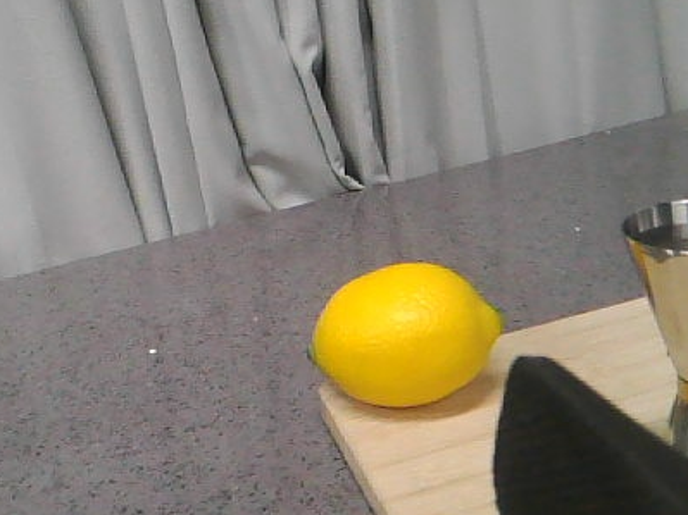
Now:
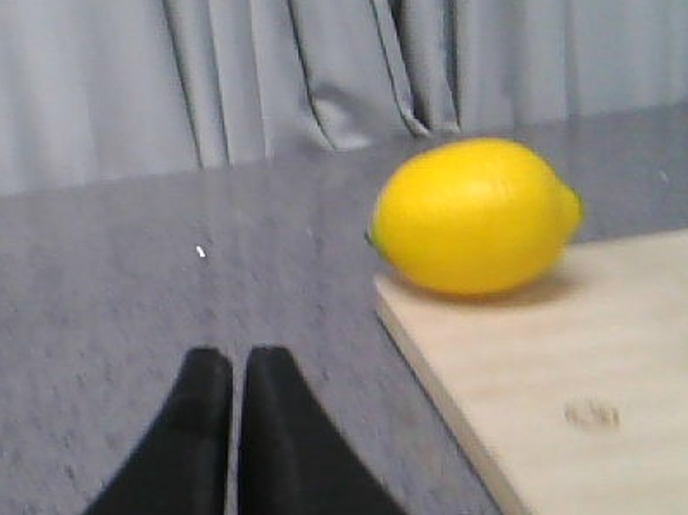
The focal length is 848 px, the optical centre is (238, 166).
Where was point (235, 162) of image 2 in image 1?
[179, 234]
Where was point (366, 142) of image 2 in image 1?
[303, 201]
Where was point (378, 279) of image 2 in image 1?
[323, 392]
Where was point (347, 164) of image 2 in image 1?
[287, 229]
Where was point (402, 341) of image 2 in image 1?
[348, 457]
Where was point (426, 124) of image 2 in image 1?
[358, 179]
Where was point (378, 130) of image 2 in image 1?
[314, 189]
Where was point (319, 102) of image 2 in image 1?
[255, 168]
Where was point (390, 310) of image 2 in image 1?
[335, 425]
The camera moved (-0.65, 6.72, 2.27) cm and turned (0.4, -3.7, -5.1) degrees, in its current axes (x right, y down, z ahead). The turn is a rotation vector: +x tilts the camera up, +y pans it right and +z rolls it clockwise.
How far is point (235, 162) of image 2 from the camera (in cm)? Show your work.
Same point in image 1: (179, 234)
Lens distortion: small
Without the rotation = (179, 234) rotated by (-0.4, 3.7, 5.1) degrees = (228, 237)
Shift in y = 237 − 162 = 75 px
Pixels from centre = 237 − 166 = 71 px
Depth = (focal length × move down − pixels from centre × move ahead) / shift = (848 × 6.72 − 71 × 2.27) / 75 = (5698.56 − 161.17) / 75 = 5537.39 / 75 = 73.8 cm
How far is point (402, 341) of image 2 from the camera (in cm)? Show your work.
Same point in image 1: (348, 457)
Lens distortion: small
Without the rotation = (348, 457) rotated by (-0.4, 3.7, 5.1) degrees = (377, 478)
Shift in y = 478 − 341 = 137 px
Pixels from centre = 478 − 166 = 312 px
Depth = (focal length × move down − pixels from centre × move ahead) / shift = (848 × 6.72 − 312 × 2.27) / 137 = (5698.56 − 708.24) / 137 = 4990.32 / 137 = 36.4 cm
